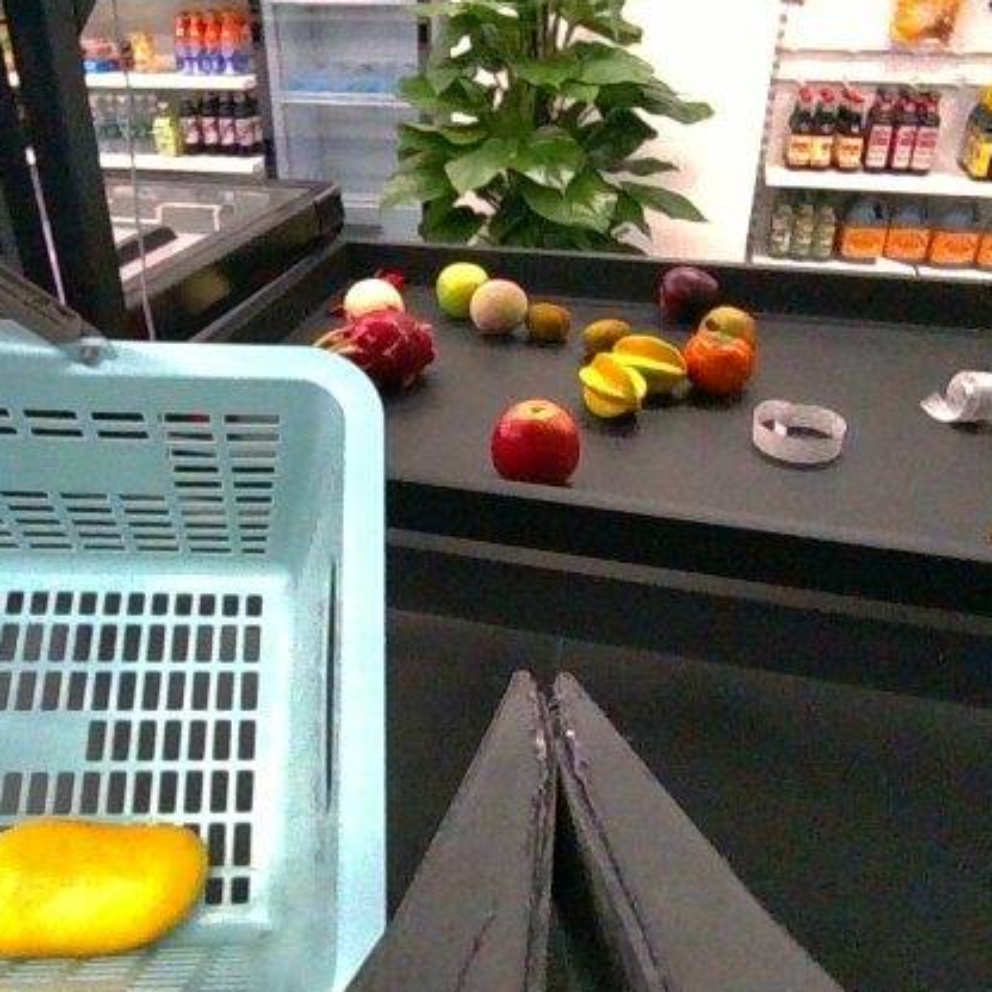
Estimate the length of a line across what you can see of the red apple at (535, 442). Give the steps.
Actual size ≈ 8.9 cm
Opposite edges: (492, 442), (578, 442)
Size in pixels = 578 − 492 = 86 px
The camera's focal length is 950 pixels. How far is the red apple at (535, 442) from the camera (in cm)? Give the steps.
Distance = focal length × actual size ÷ size in pixels = 950 × 8.9 ÷ 86 = 98.3 cm
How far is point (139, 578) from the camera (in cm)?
55.6
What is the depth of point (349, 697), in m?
0.357
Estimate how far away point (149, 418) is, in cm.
43.7
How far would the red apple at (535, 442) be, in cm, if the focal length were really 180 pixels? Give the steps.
Distance = focal length × actual size ÷ size in pixels = 180 × 8.9 ÷ 86 = 18.6 cm
